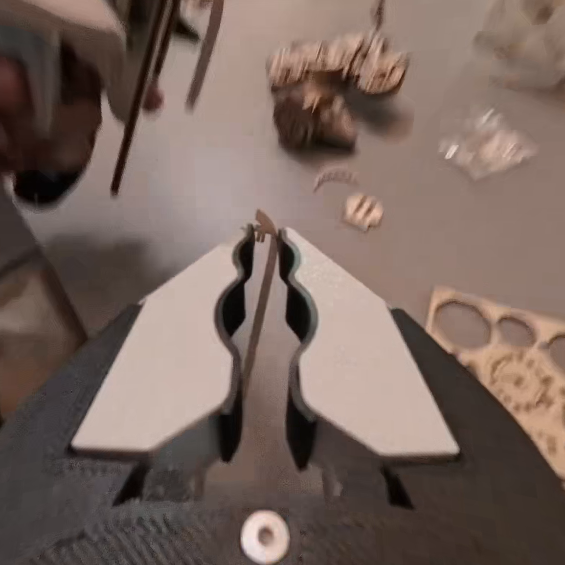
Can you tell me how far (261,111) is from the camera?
0.340 meters

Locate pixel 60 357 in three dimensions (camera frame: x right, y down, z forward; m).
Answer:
(-0.159, 0.052, 0.277)

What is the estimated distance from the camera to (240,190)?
29.5 centimetres

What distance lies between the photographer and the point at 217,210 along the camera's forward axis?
0.286 meters

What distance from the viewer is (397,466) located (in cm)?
6.4

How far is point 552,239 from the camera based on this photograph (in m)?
0.267

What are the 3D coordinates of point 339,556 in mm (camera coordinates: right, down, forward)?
(7, 33, 50)

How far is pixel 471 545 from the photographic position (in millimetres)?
52

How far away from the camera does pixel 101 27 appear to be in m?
0.108

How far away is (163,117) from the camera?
33.9 centimetres

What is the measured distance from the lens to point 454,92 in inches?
13.55
